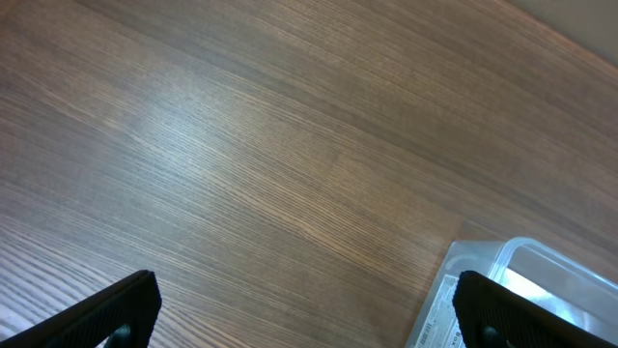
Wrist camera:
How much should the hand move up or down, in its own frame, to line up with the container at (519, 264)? Down: 17.9 centimetres.
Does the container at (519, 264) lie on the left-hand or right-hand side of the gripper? right
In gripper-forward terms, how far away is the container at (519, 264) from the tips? Roughly 20.8 centimetres.
